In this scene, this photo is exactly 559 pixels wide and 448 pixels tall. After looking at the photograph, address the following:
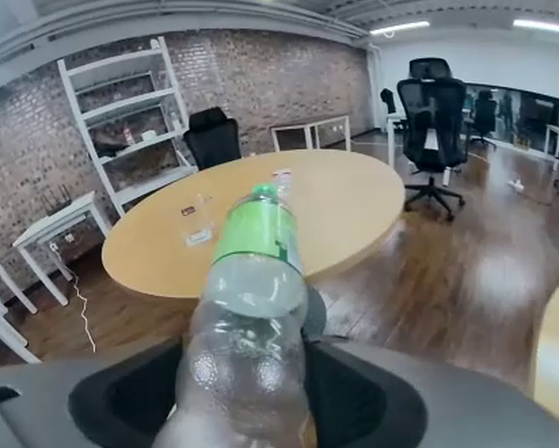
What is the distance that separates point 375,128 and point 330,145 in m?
2.454

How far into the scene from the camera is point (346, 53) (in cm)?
425.1

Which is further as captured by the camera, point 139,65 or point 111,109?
point 139,65

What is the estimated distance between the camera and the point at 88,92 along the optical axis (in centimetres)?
145.8

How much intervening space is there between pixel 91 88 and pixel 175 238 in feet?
8.243

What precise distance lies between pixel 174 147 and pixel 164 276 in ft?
8.422

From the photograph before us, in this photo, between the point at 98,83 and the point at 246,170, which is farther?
the point at 98,83

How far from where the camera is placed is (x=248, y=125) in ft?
10.006

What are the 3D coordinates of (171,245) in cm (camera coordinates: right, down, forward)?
(-24.7, 4.8, 42.7)

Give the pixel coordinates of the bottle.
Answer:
[247, 368]

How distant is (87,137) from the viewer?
1.217m

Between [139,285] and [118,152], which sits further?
[118,152]

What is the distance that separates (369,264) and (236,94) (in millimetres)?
2903

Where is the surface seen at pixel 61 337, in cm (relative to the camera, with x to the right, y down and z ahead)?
(-164.8, 88.9, 90.1)

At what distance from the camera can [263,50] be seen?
2.845m

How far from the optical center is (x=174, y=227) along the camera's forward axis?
1.674 feet

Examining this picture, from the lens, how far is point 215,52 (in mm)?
2344

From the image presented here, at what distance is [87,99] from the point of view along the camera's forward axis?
1.473 meters
